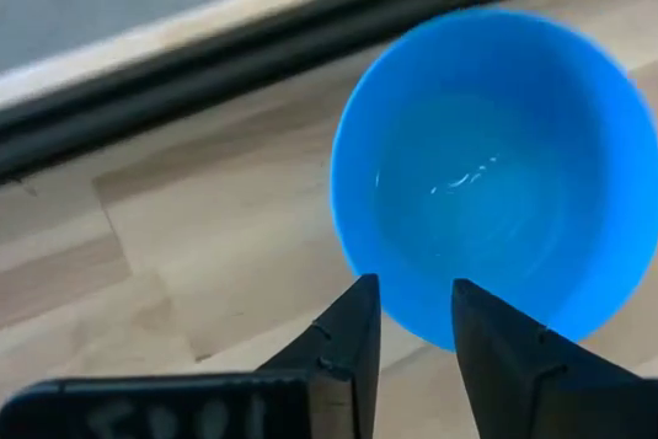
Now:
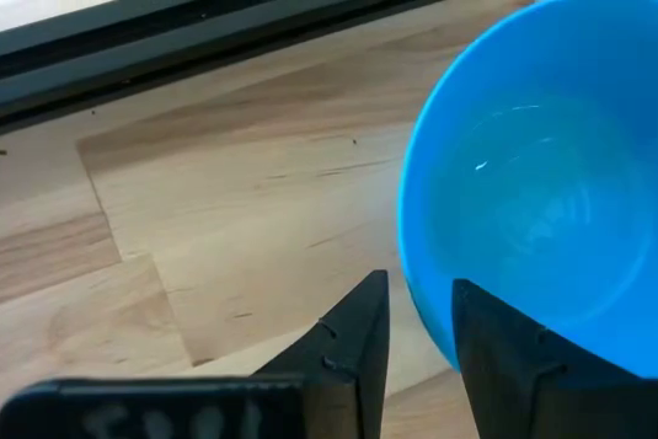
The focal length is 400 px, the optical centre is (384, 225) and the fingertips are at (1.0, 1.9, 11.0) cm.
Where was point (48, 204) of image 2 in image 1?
[70, 231]
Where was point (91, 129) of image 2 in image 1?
[105, 168]
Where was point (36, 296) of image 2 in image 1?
[62, 308]
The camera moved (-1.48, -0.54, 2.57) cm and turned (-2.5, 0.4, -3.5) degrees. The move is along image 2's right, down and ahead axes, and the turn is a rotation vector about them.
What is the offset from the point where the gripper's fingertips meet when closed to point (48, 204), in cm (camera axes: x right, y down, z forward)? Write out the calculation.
Match in image 1: (70, 231)
Lens distortion: small
With the camera's turn undone = (70, 231) rotated by (2.5, -0.4, 3.5) degrees = (66, 194)
Parallax in x = 66 - 48 = 18 px
Pixels from centre = 66 - 384 = -318 px
Depth = (focal length * move right - pixels from centre * move ahead) / parallax = (400 * (-1.48) - (-318) * 2.57) / 18 = (-592 - (-817.26)) / 18 = 225.26 / 18 = 12.5 cm
Right of the camera ≈ -10.7 cm
Down from the camera ≈ -0.7 cm
Offset = (right, down, depth) - fingertips = (-10.7, -0.7, 12.5) - (1.0, 1.9, 11.0) = (-11.7, -2.6, 1.5) cm
Between the fingers? no
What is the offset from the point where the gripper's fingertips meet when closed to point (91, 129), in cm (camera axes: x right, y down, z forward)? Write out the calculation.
Match in image 1: (105, 168)
Lens distortion: small, but the parallax is too slight for a reliable depth
Estimated depth ≈ 13.5 cm
Right of the camera = (x - centre x) * depth / focal length = (91 - 384) * 13.5 / 400 = -9.9 cm
Down from the camera = (y - centre y) * depth / focal length = (129 - 225) * 13.5 / 400 = -3.2 cm
Offset = (right, down, depth) - fingertips = (-9.9, -3.2, 13.5) - (1.0, 1.9, 11.0) = (-10.9, -5.1, 2.5) cm
Between the fingers? no
